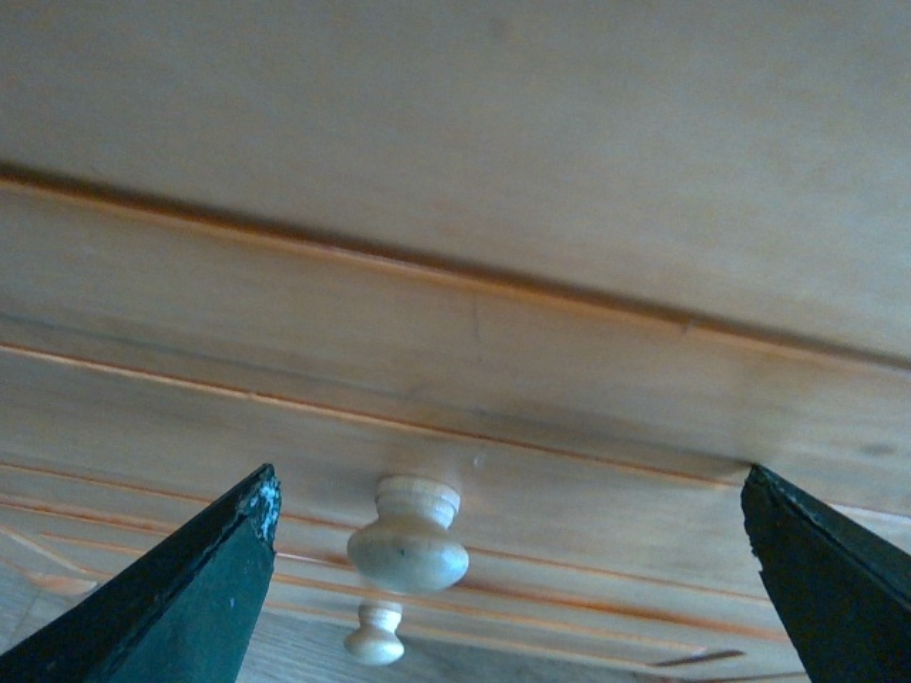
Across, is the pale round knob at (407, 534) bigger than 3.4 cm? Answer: no
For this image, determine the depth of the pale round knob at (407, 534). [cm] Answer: 10.6 cm or so.
